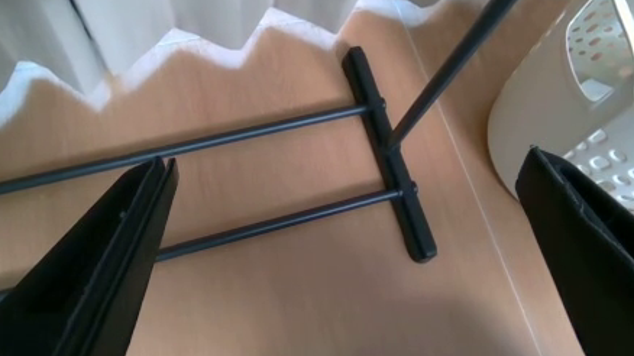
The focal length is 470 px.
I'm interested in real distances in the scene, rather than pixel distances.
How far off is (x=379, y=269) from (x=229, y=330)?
259 millimetres

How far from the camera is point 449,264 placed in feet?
2.630

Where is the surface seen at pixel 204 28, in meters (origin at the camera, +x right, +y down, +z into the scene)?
(-0.190, -0.253, 0.803)

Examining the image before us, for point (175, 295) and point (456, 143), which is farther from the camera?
point (456, 143)

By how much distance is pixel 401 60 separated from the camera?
937mm

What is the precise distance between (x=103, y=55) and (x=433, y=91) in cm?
49.5

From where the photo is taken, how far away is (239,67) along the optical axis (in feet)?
2.875

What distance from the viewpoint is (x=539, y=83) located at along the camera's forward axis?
0.686m

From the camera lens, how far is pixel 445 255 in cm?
80.6

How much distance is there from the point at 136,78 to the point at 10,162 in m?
0.245

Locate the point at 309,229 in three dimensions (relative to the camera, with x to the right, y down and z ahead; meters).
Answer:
(-0.014, 0.086, 0.787)

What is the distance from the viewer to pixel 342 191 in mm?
819

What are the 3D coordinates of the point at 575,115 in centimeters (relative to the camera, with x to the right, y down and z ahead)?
(33.5, -8.2, 61.7)

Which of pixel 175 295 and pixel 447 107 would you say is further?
pixel 447 107

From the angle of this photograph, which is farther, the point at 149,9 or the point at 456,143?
the point at 456,143

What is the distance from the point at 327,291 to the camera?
2.482ft

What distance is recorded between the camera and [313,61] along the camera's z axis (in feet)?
2.966

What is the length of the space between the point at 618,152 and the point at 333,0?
0.500 metres

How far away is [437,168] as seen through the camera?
0.862 meters

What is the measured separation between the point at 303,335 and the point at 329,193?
238 millimetres

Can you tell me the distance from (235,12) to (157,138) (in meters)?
0.246
